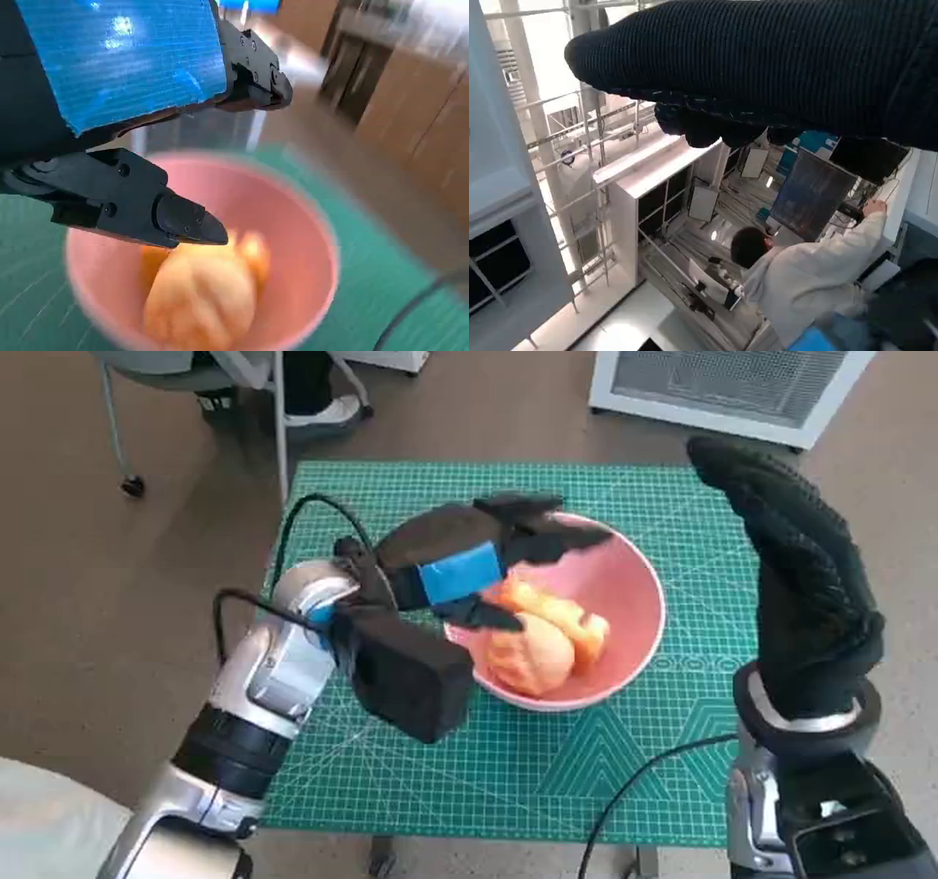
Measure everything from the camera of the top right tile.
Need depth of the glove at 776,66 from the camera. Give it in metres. Close to 0.061 m.
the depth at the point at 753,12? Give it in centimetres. It's 6.1 cm away.
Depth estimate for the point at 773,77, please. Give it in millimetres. About 62 mm.
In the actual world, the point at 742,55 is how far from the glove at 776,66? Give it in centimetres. They're about 0.8 cm apart.
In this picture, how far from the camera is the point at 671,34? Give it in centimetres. About 6.9 cm from the camera.
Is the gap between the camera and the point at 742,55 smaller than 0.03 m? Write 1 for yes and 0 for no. 0
